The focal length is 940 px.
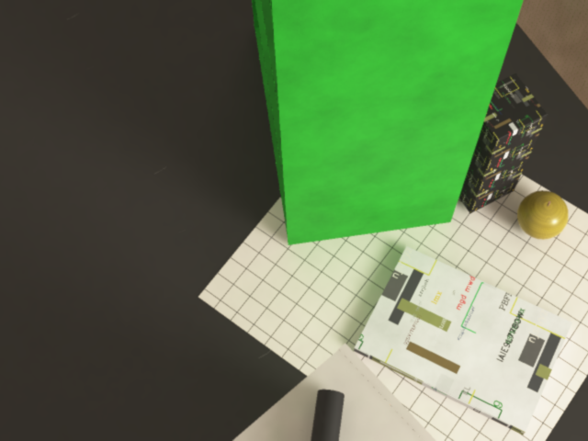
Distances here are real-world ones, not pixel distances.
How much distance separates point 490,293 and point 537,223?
0.11 metres

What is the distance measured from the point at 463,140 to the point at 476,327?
0.27 meters

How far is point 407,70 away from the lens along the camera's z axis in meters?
0.91

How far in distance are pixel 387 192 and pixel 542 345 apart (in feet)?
0.91

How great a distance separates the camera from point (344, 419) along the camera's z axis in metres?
0.86

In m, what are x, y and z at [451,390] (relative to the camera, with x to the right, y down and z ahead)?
(0.194, 0.210, 1.162)

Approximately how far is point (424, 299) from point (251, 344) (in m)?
0.23

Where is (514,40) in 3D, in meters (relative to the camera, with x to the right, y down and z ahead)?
(0.324, -0.264, 1.388)

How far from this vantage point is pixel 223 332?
3.985 ft

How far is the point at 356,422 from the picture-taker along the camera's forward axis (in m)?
0.86

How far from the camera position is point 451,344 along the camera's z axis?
3.891 ft

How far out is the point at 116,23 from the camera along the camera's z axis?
1.42m

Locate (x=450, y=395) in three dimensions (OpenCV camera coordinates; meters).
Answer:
(0.193, 0.216, 1.161)

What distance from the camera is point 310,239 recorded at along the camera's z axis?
125.4 centimetres

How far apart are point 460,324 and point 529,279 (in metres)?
0.12

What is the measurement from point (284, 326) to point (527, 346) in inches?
12.11

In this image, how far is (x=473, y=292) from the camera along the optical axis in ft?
3.98

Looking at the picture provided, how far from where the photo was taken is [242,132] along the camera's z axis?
133.5 centimetres
